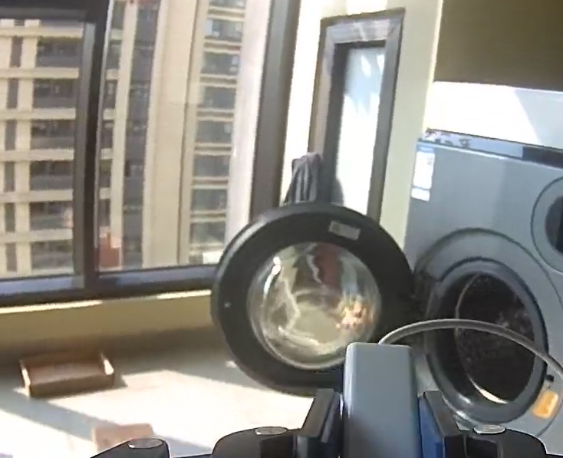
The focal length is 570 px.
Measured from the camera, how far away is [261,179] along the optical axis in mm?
2154

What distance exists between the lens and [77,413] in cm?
153.1

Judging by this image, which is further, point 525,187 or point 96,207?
point 96,207

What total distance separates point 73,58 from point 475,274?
1.410 m

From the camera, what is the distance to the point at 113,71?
182.6cm

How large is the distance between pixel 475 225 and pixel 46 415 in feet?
4.157

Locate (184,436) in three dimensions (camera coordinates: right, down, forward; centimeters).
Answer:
(-27.7, 55.4, 147.8)

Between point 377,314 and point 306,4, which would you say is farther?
point 306,4

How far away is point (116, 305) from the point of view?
1904mm

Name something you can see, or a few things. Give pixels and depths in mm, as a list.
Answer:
- grey adapter (380, 434): 124 mm

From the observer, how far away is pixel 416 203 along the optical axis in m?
1.390

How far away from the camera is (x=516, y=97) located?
1.159 m

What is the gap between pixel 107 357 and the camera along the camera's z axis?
1.872 meters

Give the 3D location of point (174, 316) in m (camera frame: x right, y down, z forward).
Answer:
(-0.384, 0.303, 2.002)

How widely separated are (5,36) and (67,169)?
1.630ft

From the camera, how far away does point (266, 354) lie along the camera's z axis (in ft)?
4.615

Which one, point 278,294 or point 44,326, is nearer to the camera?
point 278,294

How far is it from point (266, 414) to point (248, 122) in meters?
1.075
